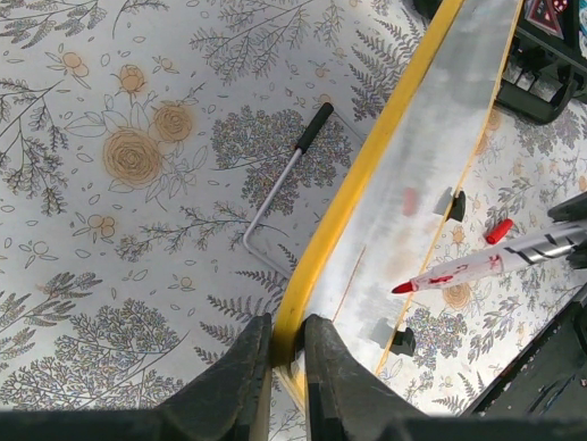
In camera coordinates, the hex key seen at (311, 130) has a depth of 40.9 cm.
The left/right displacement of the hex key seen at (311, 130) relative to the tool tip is 1.1 cm right.
